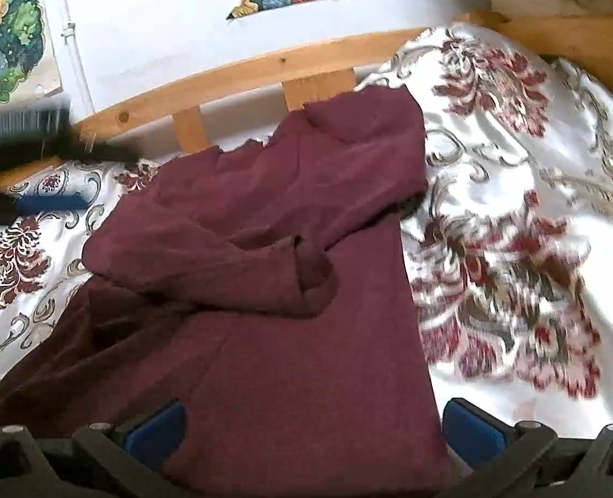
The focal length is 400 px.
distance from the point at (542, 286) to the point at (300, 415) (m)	0.15
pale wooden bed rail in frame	Yes
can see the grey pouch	No
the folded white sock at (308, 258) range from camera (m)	Not in this picture
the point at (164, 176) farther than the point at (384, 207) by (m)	0.22
